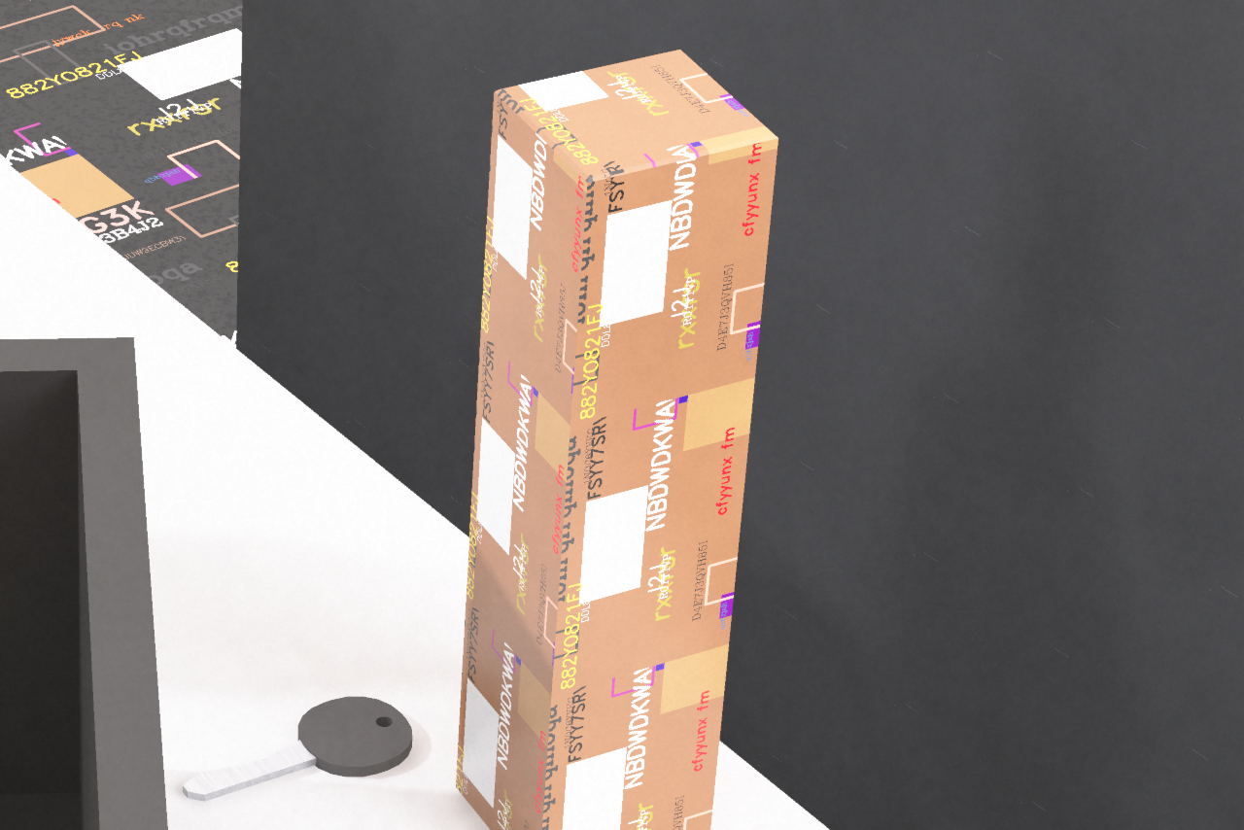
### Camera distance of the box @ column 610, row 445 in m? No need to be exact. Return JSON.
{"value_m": 0.93}

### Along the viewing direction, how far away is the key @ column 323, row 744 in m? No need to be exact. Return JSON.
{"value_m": 1.02}

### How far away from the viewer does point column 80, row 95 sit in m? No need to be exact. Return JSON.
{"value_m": 2.53}

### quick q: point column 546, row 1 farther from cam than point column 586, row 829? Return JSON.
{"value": true}

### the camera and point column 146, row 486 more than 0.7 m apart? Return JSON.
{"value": true}

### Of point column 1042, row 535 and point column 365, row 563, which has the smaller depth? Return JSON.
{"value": "point column 365, row 563"}

